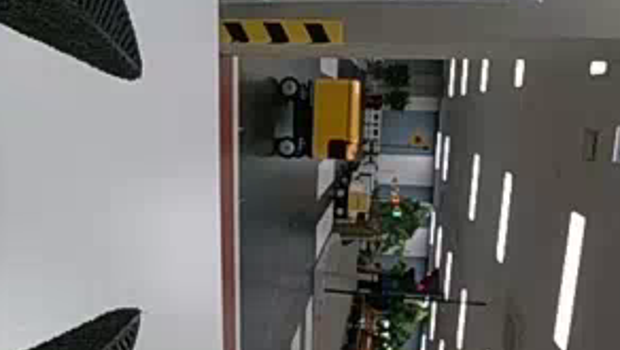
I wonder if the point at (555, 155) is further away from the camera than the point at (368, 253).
No
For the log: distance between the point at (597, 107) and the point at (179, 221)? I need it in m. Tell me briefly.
4.12 m
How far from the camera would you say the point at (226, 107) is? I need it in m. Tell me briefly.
Approximately 2.99 m.
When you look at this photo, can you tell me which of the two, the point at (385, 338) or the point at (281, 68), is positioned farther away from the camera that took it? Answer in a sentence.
The point at (385, 338) sits farther back.
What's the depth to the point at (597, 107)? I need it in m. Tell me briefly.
Estimated at 3.73 m.
